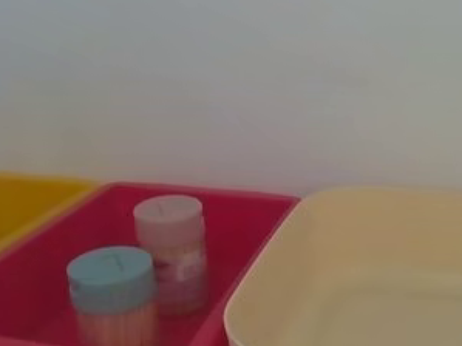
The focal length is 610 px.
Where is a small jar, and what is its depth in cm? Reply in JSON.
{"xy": [113, 280], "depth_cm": 34.7}
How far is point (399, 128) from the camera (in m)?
0.51
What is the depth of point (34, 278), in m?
0.43
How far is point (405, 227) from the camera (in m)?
0.50
